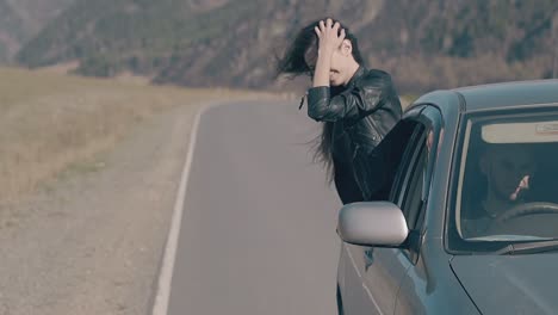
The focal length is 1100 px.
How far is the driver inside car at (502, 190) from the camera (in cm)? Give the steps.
Endpoints: (487, 146), (486, 231)
Physical size ≈ 32.2 cm
Apparent size = √((487 − 486)² + (231 − 146)²) = 85 px
Depth = focal length × physical size ÷ apparent size = 1100 × 32.2 ÷ 85 = 416.7 cm
